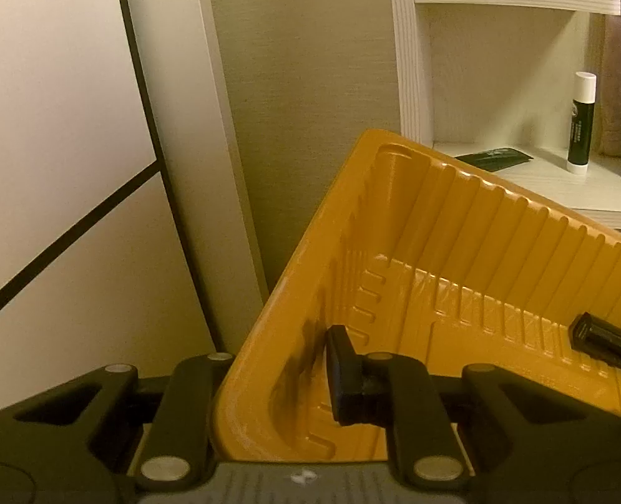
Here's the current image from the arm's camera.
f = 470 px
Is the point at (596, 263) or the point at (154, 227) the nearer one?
point at (596, 263)
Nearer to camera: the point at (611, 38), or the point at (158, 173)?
point at (611, 38)
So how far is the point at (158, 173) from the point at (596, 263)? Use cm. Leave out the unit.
36.4
